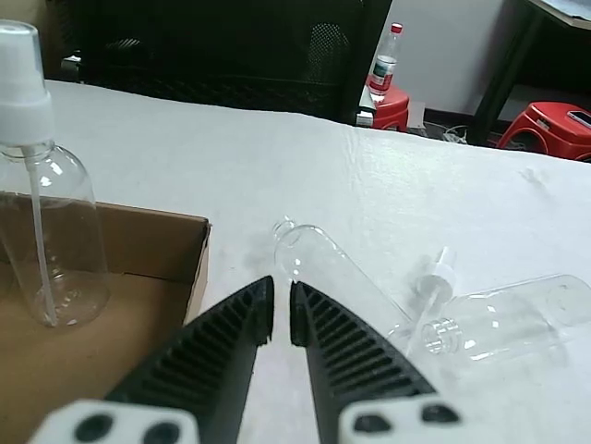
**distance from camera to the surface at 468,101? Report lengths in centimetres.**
204.3cm

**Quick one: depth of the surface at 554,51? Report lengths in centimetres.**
173.5cm

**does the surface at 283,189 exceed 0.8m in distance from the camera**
No

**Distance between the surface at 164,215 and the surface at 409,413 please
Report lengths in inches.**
7.1in

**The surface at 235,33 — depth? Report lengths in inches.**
22.4in

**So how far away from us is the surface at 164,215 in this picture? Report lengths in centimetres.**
22.3cm

